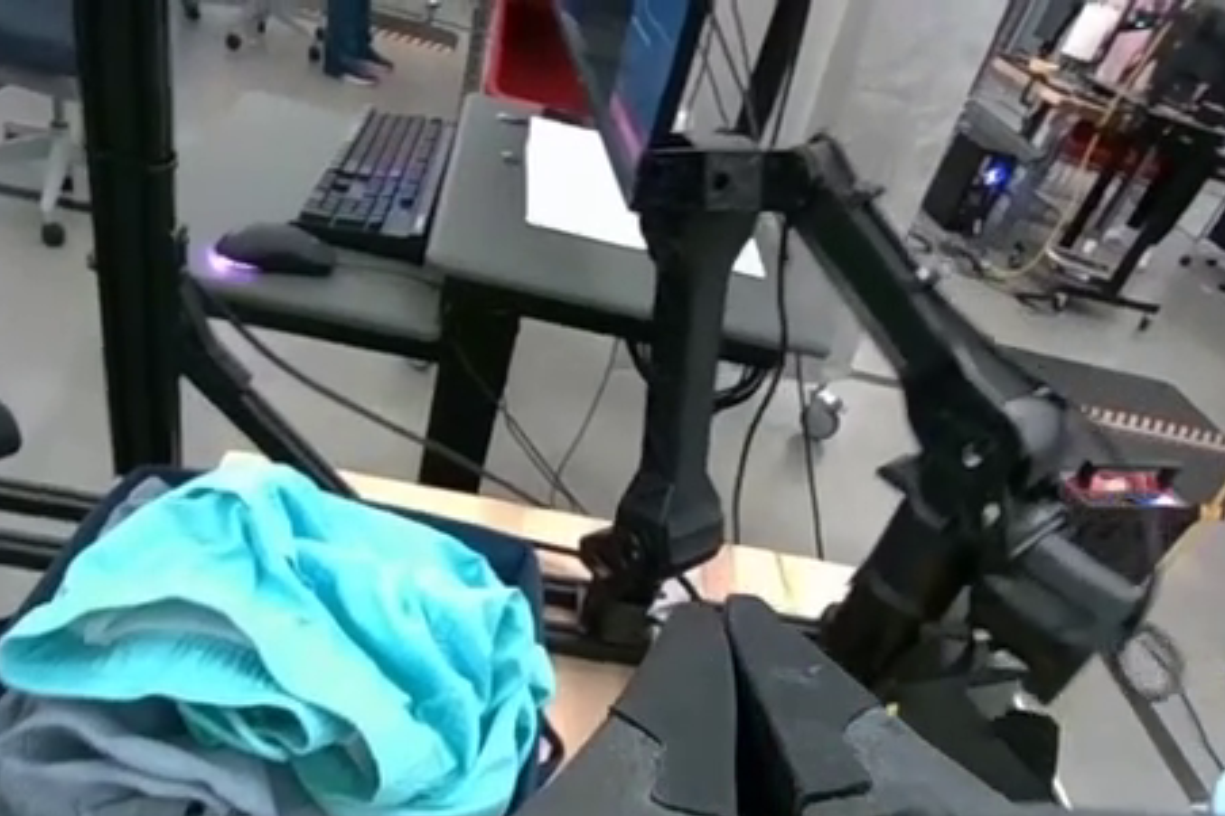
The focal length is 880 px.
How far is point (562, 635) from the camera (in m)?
0.745
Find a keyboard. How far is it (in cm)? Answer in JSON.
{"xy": [367, 215], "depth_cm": 100.8}
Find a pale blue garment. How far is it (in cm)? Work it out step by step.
Position in the image: (269, 605)
Edge pixels: (84, 552), (534, 731)
Apparent span = √((534 - 84)² + (731 - 552)²) = 484 px
Real span ≈ 25.3 cm
Depth = focal length · real span / apparent span = 880 · 25.3 / 484 = 46.0 cm
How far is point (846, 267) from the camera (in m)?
0.507
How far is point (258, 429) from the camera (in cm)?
58.0
